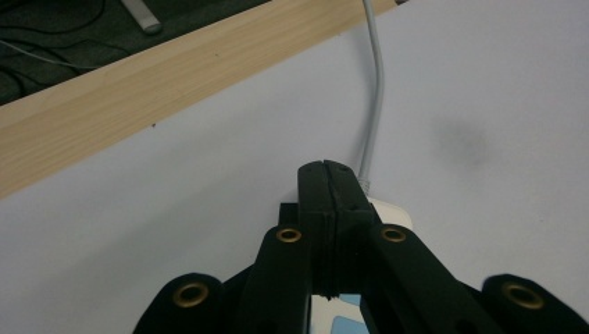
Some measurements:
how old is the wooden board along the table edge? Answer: Can't tell the board's age from a photo.
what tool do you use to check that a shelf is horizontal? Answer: a spirit level
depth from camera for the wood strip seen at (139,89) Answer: 269 mm.
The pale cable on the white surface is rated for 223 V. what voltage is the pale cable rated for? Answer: It's rated for 223 V.
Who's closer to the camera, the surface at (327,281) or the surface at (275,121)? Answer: The surface at (327,281).
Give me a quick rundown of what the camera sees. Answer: A black gripper reaches in from the bottom over a white surface, partly hiding a white object with light blue parts and a pale cable running up from it. A light wood strip borders the surface at the upper left, with dark floor and some loose cables beyond it.
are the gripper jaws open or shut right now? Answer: shut
